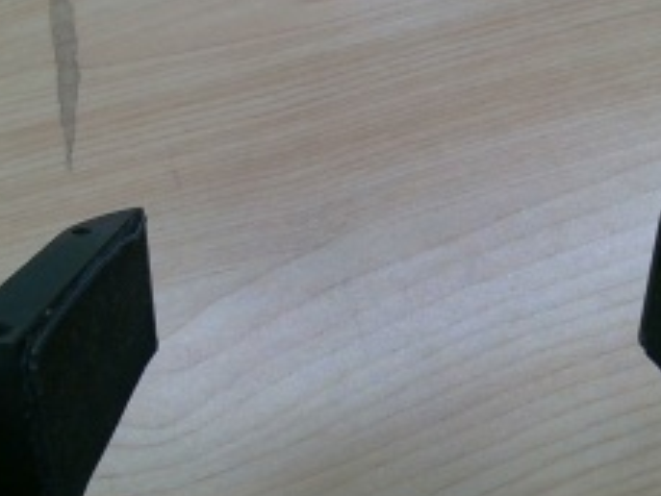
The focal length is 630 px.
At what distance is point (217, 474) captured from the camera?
0.609ft

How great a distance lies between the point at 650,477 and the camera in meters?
0.17

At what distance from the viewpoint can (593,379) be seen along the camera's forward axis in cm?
17.9

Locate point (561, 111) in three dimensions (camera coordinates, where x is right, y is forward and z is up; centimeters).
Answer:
(7.7, 20.8, 4.6)

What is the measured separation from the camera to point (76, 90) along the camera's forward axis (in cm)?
23.9

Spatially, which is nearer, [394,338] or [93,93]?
[394,338]

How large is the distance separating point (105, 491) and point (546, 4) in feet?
0.72

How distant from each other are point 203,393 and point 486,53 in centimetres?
15.0

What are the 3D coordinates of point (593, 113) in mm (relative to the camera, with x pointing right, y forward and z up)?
(87, 206, 45)

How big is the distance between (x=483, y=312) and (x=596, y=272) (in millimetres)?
36

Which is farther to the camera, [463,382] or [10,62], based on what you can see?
[10,62]

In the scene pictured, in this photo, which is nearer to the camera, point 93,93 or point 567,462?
point 567,462

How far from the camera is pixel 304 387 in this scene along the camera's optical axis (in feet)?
0.62

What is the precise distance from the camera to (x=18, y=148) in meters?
0.23

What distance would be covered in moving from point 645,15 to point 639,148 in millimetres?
53

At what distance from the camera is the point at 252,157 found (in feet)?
0.72

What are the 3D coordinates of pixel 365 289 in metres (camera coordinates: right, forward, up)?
(0.011, 0.197, -0.013)

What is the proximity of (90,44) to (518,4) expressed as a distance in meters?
0.16

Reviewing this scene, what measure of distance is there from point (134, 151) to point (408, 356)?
0.12 m

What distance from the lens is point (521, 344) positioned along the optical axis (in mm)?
185

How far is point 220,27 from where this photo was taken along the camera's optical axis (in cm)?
24.0
